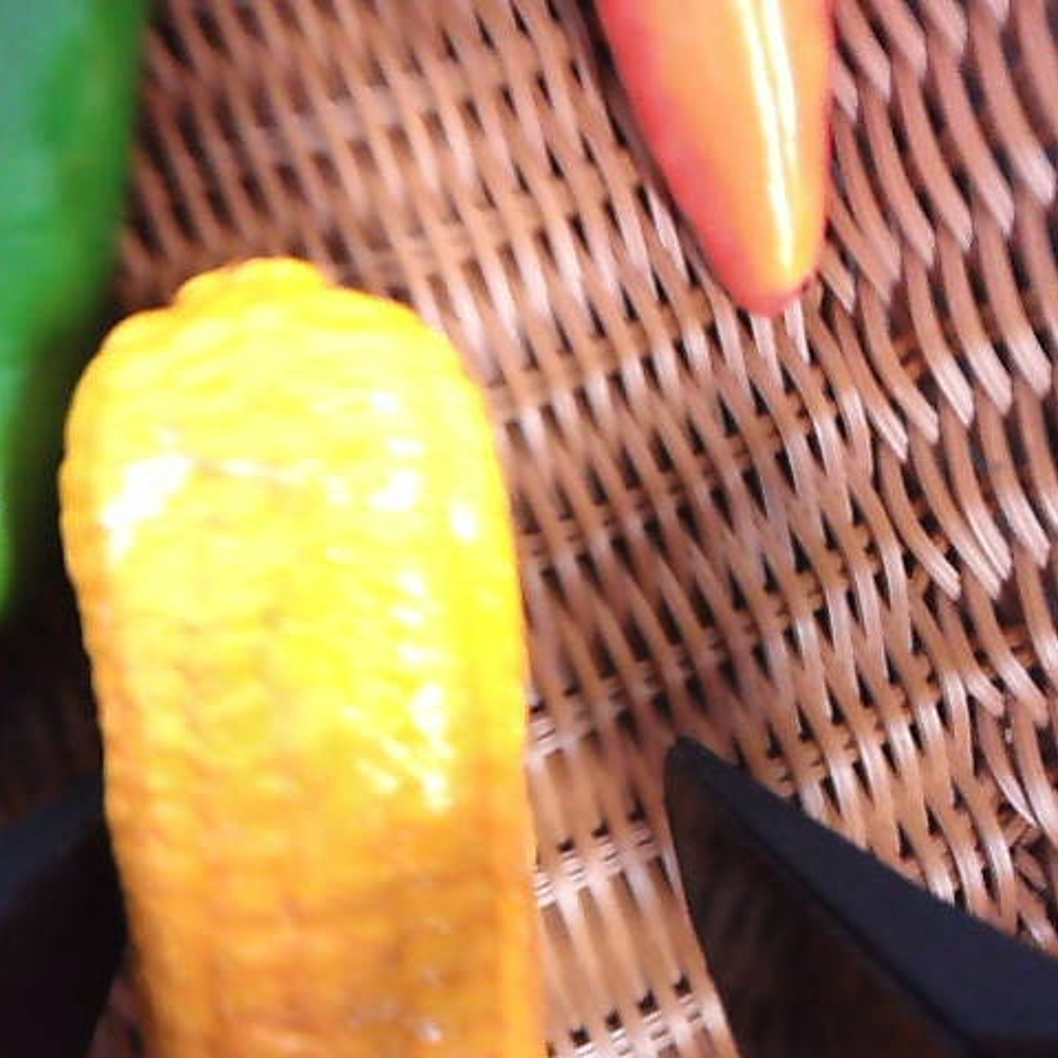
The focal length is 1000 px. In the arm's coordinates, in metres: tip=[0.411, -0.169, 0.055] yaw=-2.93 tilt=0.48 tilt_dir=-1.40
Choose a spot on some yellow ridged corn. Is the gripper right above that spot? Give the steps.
Yellow ridged corn: pixel (298, 706)
Where the gripper would land: (421, 770)
Offset right in the picture ≈ -0.012 m
Offset up in the picture ≈ 0.010 m
Picture right, in the arm's axes = (cos(yaw), sin(yaw)) = (cos(-2.93), sin(-2.93)) = (-0.978, -0.210)
Picture up, in the arm's axes = (-sin(yaw), cos(yaw)) = (0.210, -0.978)
Move = offset right * picture right + offset up * picture up = -0.012 * (-0.978, -0.210) + 0.010 * (0.210, -0.978) = (0.014, -0.007) m
New position = tip + move = (0.411, -0.169) + (0.014, -0.007) = (0.425, -0.176) m
Length of the move = sqrt(0.014^2 + (-0.007)^2) = 0.016 m
Lined up (within 0.02 m)? 0.016 < 0.02, so yes
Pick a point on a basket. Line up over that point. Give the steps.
Basket: pixel (750, 488)
Where the gripper would land: (421, 770)
Offset right in the picture ≈ 0.049 m
Offset up in the picture ≈ 0.038 m
Picture right, in the arm's axes = (cos(yaw), sin(yaw)) = (cos(-2.93), sin(-2.93)) = (-0.978, -0.210)
Picture up, in the arm's axes = (-sin(yaw), cos(yaw)) = (0.210, -0.978)
Move = offset right * picture right + offset up * picture up = 0.049 * (-0.978, -0.210) + 0.038 * (0.210, -0.978) = (-0.040, -0.047) m
New position = tip + move = (0.411, -0.169) + (-0.040, -0.047) = (0.371, -0.216) m
Length of the move = sqrt((-0.040)^2 + (-0.047)^2) = 0.062 m
Lined up to begin with (within 0.02 m)? 0.062 >= 0.02, so no
